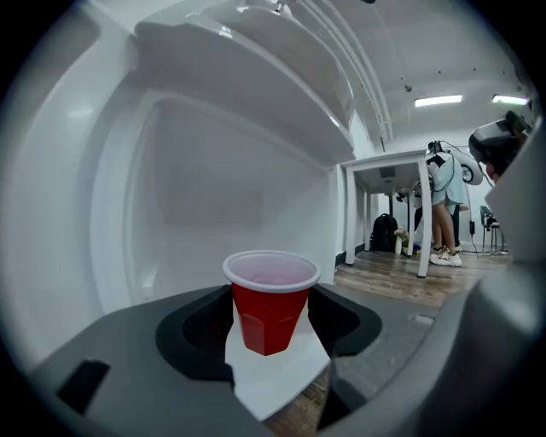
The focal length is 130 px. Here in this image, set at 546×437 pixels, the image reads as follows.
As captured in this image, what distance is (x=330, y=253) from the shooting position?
20.4 cm

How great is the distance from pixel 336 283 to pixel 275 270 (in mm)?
608

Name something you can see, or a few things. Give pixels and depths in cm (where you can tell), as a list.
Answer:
- white table [384,163]: 65.7 cm
- recessed white wall [214,189]

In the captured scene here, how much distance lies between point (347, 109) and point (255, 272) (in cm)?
22.9

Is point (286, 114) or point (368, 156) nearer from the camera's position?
point (286, 114)

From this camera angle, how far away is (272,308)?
6.6 centimetres

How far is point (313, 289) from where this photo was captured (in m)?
0.08

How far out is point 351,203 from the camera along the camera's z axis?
865 millimetres

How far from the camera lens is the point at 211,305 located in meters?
0.06

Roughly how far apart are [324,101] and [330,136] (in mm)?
42

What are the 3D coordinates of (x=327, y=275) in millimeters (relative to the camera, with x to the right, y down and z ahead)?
(93, 98, 202)

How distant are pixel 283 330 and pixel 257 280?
0.146 feet

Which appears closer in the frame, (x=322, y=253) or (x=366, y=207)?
(x=322, y=253)

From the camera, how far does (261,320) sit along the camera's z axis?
7.0cm

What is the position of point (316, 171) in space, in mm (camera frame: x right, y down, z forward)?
(69, -74, 195)

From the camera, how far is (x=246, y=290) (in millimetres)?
67

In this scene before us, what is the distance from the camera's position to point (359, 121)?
1753mm

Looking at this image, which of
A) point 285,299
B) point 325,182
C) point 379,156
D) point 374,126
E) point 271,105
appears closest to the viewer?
point 285,299
